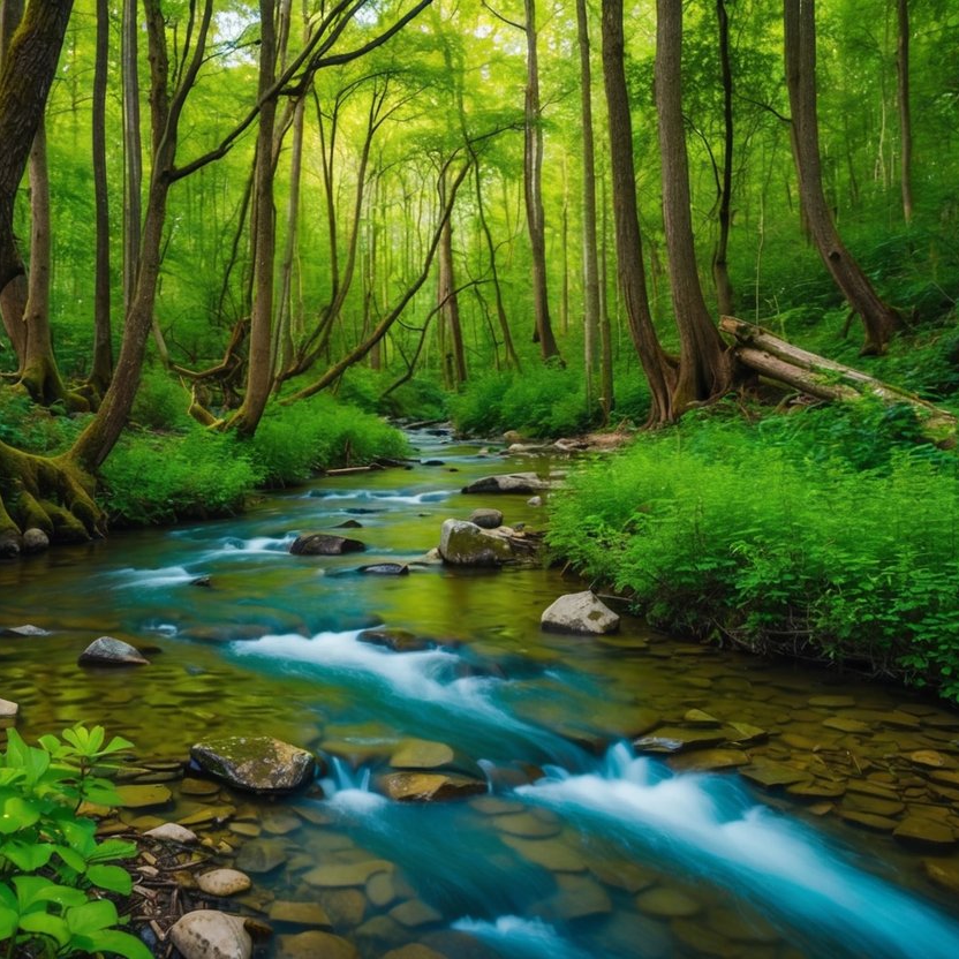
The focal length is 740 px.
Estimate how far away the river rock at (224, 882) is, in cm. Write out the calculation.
Endpoints: (198, 886), (251, 879)
Real size ≈ 19.3 cm
Size in the image = sqrt((251 - 198)^2 + (886 - 879)^2) = 53 px
Depth = focal length * real size / size in the image = 740 * 19.3 / 53 = 269.5 cm
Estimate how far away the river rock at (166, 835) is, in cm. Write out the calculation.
Endpoints: (142, 832), (197, 840)
Real size ≈ 21.9 cm
Size in the image = sqrt((197 - 142)^2 + (840 - 832)^2) = 56 px
Depth = focal length * real size / size in the image = 740 * 21.9 / 56 = 289.4 cm
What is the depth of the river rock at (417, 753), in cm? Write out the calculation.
Endpoints: (391, 756), (454, 755)
Real size ≈ 34.2 cm
Size in the image = sqrt((454 - 391)^2 + (756 - 755)^2) = 63 px
Depth = focal length * real size / size in the image = 740 * 34.2 / 63 = 401.7 cm
